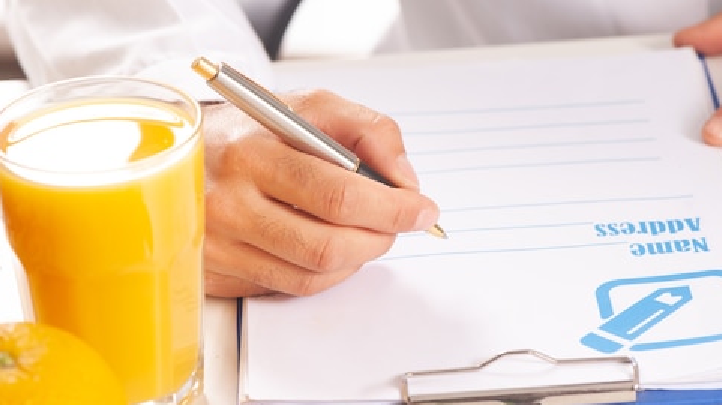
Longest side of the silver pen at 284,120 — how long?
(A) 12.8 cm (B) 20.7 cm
A
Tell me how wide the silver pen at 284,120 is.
1.2 cm
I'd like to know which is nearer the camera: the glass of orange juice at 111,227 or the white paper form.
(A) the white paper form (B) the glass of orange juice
B
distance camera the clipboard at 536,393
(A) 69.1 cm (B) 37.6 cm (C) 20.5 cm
A
